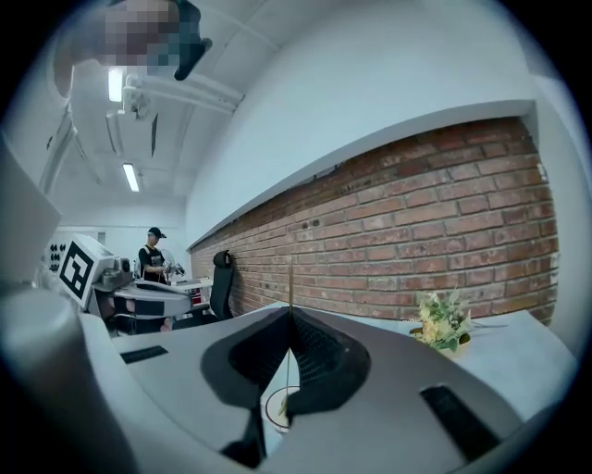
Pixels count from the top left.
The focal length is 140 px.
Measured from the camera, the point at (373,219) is 506 millimeters away.
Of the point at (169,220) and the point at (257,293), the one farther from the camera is the point at (169,220).
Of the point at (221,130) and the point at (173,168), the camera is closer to the point at (221,130).
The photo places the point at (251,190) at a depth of 859 millimeters.
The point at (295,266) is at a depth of 779 millimeters.
